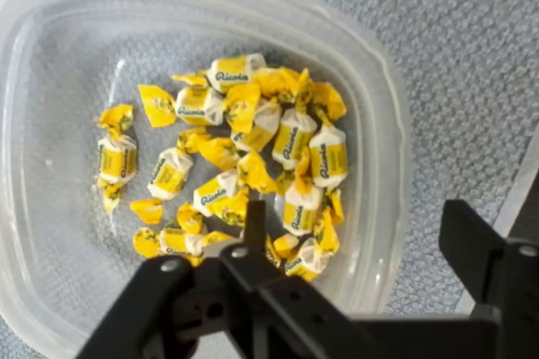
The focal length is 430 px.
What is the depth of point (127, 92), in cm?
20.4
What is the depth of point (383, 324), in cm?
9.5
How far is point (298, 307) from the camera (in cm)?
9.1
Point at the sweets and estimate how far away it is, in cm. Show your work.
Location: (293, 141)
Endpoints: (277, 161), (305, 111)
Span in the image = sqrt((305 - 277)^2 + (161 - 111)^2) = 57 px
Actual span ≈ 2.4 cm
Distance from the camera = focal length * actual span / span in the image = 430 * 2.4 / 57 = 18.1 cm
